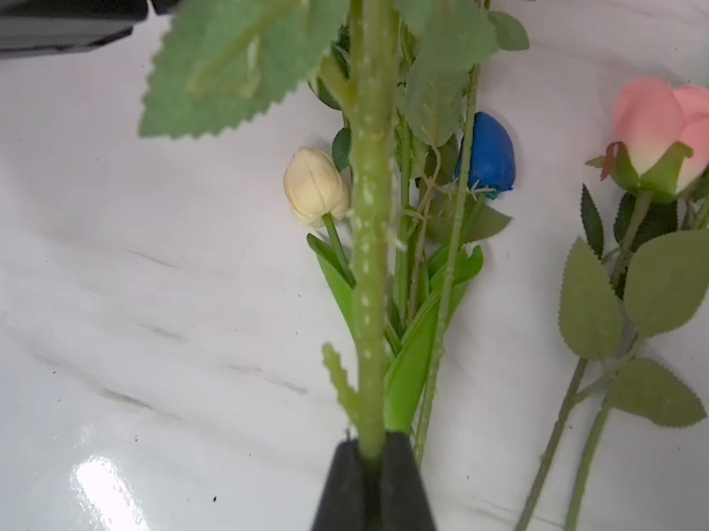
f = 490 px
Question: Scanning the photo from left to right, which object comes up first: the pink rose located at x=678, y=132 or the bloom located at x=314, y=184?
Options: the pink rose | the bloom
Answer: the bloom

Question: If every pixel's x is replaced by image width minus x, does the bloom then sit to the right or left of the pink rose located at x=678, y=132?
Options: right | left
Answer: right

